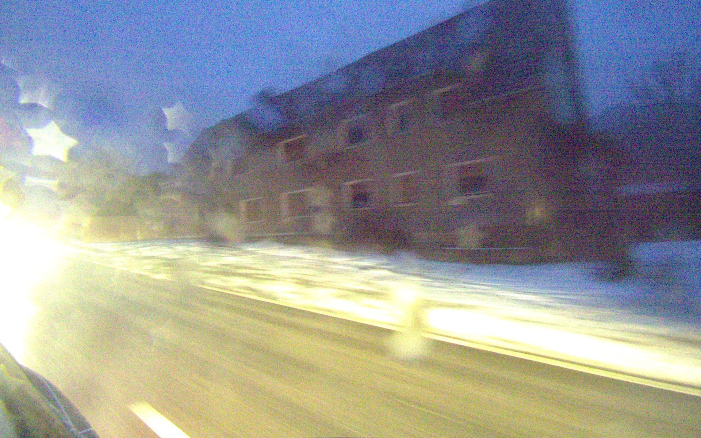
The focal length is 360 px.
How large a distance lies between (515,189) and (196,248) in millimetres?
15055

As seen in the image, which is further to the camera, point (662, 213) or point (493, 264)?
point (662, 213)

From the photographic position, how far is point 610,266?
33.6ft

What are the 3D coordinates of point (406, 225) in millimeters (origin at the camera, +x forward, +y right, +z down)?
(14986, 2527, 305)

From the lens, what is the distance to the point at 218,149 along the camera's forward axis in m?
24.0

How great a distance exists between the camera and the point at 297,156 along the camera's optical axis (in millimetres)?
19607

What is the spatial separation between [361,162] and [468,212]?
5.47 metres

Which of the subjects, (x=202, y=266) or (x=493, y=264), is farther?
(x=202, y=266)

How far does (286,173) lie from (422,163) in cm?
832

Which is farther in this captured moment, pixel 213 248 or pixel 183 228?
pixel 183 228

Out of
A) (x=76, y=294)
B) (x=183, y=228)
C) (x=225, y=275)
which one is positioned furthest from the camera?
(x=183, y=228)

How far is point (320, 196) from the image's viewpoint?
60.4 ft

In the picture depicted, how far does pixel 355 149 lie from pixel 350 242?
419cm

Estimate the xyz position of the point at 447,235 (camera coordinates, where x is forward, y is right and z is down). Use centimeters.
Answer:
(1391, 391, 66)

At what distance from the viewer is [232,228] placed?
2428 centimetres

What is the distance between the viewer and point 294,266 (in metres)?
11.2

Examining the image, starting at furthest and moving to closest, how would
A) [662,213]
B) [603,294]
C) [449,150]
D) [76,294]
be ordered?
1. [662,213]
2. [449,150]
3. [76,294]
4. [603,294]

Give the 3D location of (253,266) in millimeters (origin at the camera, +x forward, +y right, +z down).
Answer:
(11243, -2826, 1481)

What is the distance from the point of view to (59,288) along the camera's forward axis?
29.7ft

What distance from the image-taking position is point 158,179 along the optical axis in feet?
131

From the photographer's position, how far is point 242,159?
23.0 metres

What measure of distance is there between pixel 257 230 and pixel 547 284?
17169 mm

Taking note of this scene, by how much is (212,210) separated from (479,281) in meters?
21.1
